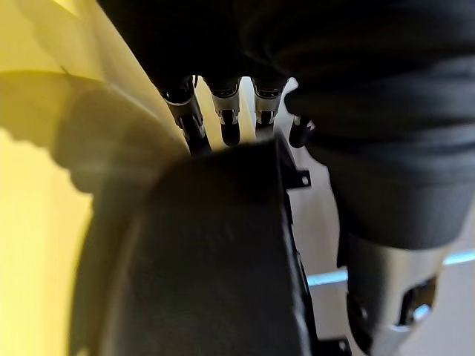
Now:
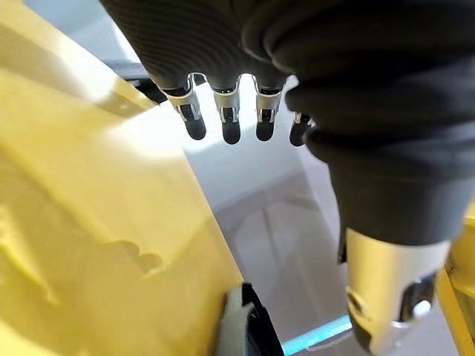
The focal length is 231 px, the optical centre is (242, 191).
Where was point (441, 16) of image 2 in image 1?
on the gripper
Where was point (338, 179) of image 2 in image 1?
on the gripper
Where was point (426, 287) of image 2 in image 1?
on the gripper
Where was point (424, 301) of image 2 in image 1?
on the gripper
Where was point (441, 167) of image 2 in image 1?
on the gripper
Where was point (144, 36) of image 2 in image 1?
on the gripper
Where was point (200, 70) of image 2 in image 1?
on the gripper
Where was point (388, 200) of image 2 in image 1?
on the gripper
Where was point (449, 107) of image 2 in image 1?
on the gripper
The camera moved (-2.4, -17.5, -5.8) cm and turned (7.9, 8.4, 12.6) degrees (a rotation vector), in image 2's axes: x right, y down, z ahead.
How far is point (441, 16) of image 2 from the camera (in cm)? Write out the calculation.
In image 1: it moves with the camera, so can't triangulate
Estimated depth ≈ 3.9 cm
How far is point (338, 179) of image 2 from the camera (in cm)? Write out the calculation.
In image 1: it moves with the camera, so can't triangulate
Estimated depth ≈ 6.2 cm
